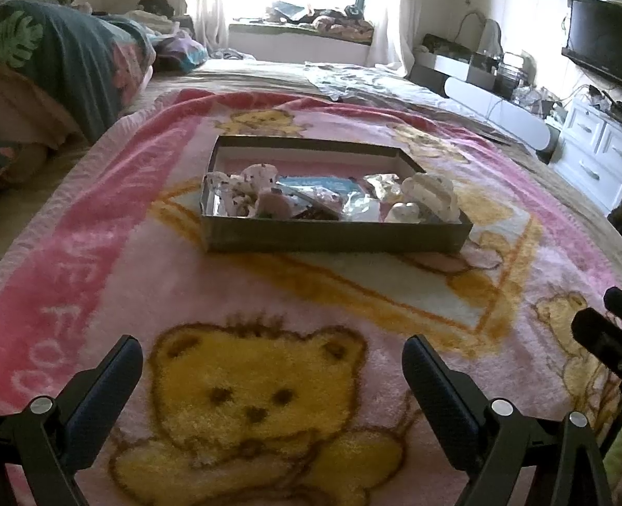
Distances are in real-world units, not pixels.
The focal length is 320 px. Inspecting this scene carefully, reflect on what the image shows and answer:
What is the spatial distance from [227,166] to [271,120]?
0.827 feet

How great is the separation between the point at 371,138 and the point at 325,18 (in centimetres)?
254.7

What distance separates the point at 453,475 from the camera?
0.162 m

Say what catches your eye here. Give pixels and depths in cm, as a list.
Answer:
- tray (333,235): 30.9 cm

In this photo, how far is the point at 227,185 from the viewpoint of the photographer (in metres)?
0.326

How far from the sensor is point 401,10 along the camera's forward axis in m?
2.136

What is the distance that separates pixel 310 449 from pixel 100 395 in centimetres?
13.7

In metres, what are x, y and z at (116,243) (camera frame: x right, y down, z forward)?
(-0.197, -0.010, 0.284)

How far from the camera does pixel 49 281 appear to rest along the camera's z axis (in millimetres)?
225

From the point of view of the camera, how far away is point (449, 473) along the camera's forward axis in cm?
16.3

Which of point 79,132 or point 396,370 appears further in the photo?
point 79,132

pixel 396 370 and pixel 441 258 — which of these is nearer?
pixel 396 370

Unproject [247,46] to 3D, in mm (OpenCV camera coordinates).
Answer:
(-510, -1833, 2379)

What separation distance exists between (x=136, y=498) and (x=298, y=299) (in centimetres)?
19.5

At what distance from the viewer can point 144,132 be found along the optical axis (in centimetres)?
50.3

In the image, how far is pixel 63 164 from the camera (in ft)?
1.403

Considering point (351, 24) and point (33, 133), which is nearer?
point (33, 133)

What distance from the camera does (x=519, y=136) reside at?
5.215ft
